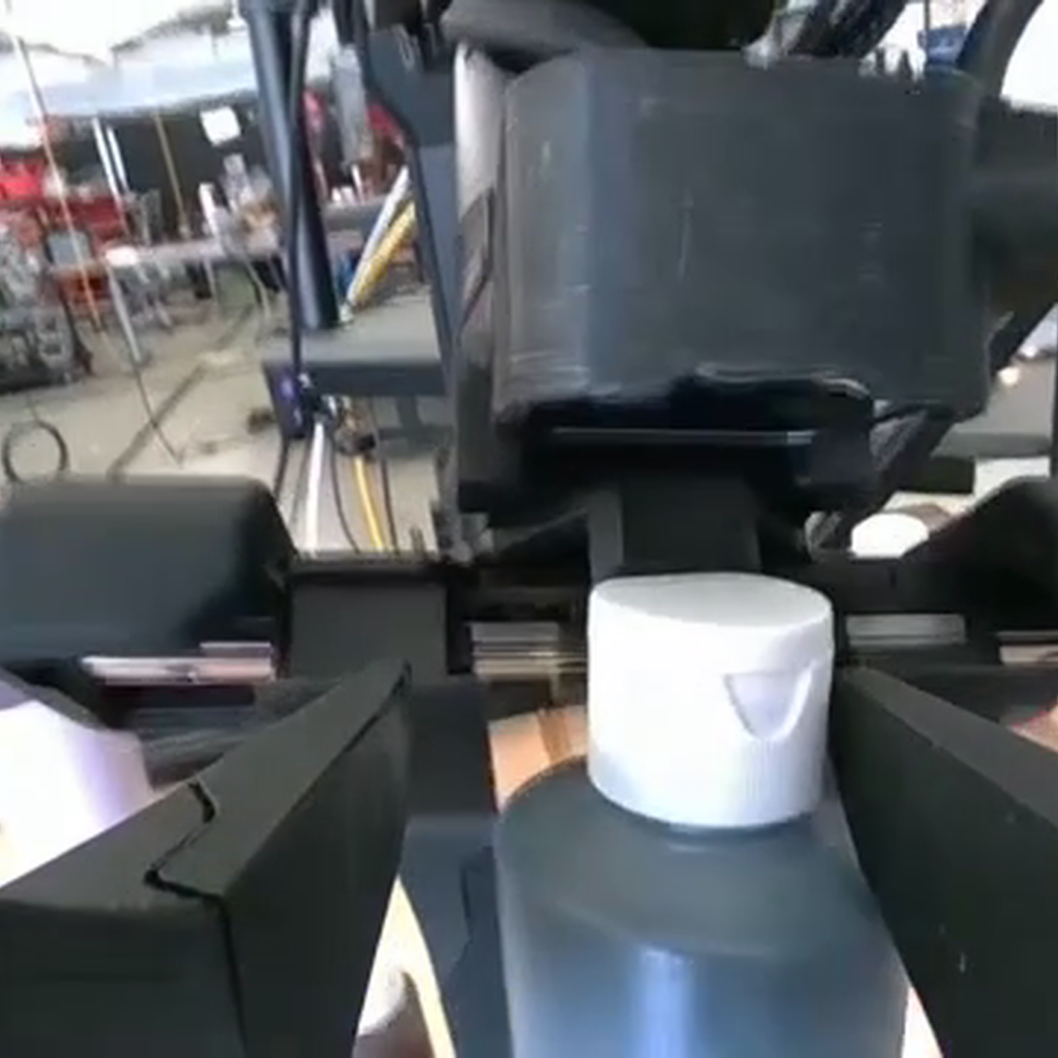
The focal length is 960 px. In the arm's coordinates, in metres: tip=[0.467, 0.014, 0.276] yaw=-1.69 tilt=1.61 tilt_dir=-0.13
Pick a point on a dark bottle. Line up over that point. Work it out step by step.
Dark bottle: pixel (692, 912)
Where the gripper would land: (625, 703)
Gap right in the picture ≈ 0.003 m
Gap up in the picture ≈ -0.020 m
Picture right, in the arm's axes = (cos(yaw), sin(yaw)) = (cos(-1.69), sin(-1.69)) = (-0.119, -0.993)
Picture up, in the arm's axes = (-sin(yaw), cos(yaw)) = (0.993, -0.119)
Move = gap right * picture right + gap up * picture up = 0.003 * (-0.119, -0.993) + (-0.020) * (0.993, -0.119) = (-0.020, -0.001) m
Target = tip + move = (0.467, 0.014) + (-0.020, -0.001) = (0.447, 0.013) m
Length of the move = sqrt((-0.020)^2 + (-0.001)^2) = 0.02002 m
Lined up to begin with (within 0.02 m)? 0.02002 >= 0.02, so no
